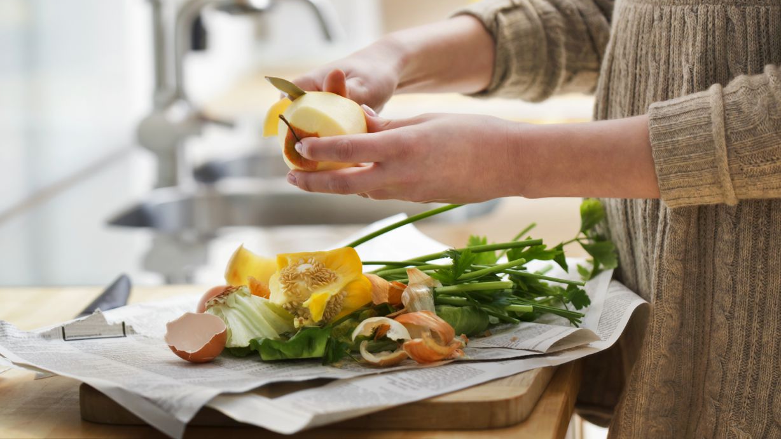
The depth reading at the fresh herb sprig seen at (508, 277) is 115.2 cm.
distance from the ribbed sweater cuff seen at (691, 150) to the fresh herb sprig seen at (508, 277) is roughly 22.4 cm
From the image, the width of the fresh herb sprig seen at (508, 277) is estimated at 10.8 cm.
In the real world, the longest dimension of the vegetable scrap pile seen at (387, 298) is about 35.6 cm.
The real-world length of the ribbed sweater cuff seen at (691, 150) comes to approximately 8.1 cm.
